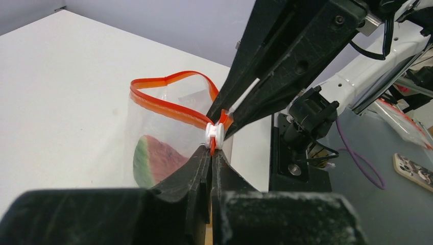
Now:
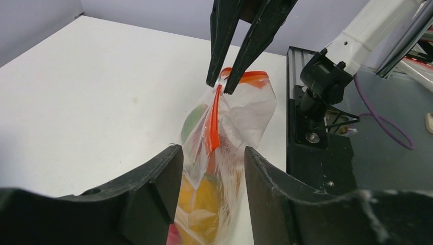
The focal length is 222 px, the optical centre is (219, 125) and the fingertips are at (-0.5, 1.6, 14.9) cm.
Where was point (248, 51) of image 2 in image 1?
[253, 100]
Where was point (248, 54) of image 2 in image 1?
[252, 104]
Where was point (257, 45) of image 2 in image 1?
[264, 97]
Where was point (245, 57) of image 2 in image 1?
[248, 106]
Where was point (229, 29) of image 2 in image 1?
[240, 74]
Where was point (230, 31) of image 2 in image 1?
[241, 76]
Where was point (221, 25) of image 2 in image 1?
[235, 69]
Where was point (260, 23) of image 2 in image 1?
[272, 76]
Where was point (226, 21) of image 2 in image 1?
[240, 66]
